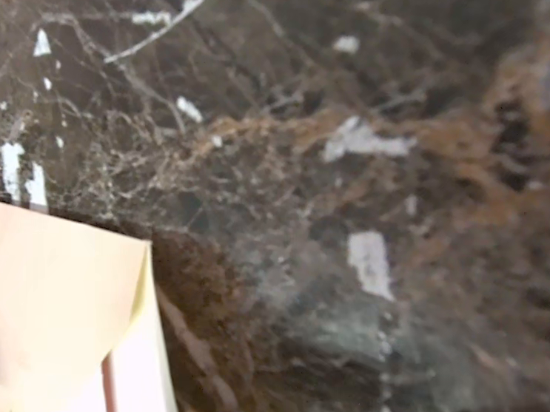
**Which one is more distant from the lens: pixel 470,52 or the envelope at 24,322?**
the envelope at 24,322

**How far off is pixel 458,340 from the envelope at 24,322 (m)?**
around 0.127 m

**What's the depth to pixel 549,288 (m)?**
around 0.079 m

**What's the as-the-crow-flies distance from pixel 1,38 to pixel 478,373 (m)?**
around 0.136 m

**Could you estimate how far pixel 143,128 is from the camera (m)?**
around 0.110 m

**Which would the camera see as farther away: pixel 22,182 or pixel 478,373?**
pixel 22,182

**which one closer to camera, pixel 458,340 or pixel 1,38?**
pixel 458,340

